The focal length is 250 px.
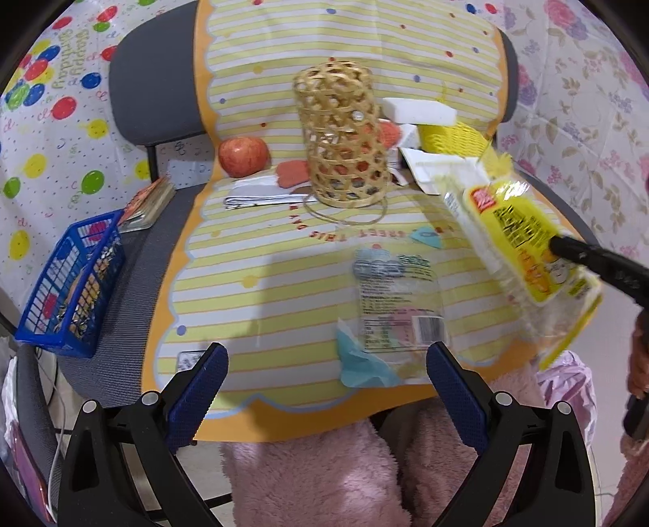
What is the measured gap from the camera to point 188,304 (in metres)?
0.191

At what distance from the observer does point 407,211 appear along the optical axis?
25.2cm

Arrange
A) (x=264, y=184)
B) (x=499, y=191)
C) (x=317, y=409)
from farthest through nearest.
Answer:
1. (x=264, y=184)
2. (x=499, y=191)
3. (x=317, y=409)

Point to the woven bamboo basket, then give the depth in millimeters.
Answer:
[341,138], 188 millimeters

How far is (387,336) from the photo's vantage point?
0.166 metres

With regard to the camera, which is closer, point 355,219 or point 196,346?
point 196,346

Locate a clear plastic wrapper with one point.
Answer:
(396, 300)

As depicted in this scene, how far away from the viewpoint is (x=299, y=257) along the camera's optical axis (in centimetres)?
21.6

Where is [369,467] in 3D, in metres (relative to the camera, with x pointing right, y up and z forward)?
(0.035, -0.155, 0.155)

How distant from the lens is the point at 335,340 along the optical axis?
6.56 inches

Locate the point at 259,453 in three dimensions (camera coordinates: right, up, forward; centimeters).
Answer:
(-5.2, -14.0, 15.3)

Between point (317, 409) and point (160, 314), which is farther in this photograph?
point (160, 314)

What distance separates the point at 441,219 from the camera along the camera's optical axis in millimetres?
246

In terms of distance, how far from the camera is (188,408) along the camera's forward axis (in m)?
0.067

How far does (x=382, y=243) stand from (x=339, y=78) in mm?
146

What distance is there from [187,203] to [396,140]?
30.6 centimetres

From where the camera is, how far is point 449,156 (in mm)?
310

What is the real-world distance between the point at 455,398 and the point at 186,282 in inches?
8.84

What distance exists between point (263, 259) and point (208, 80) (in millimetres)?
309
